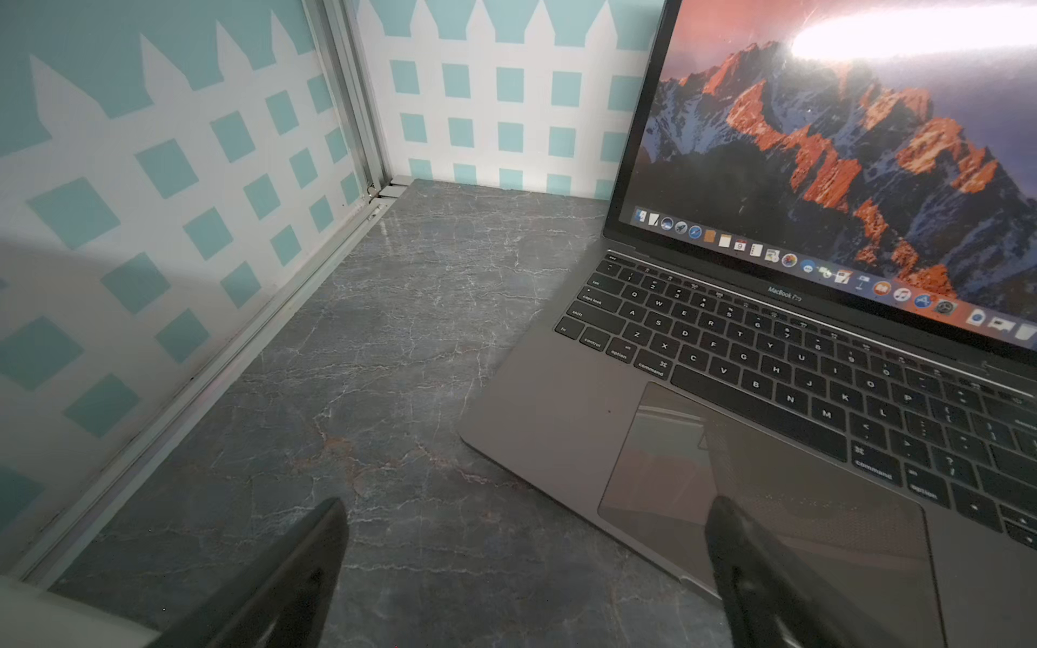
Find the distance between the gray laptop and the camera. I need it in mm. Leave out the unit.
272
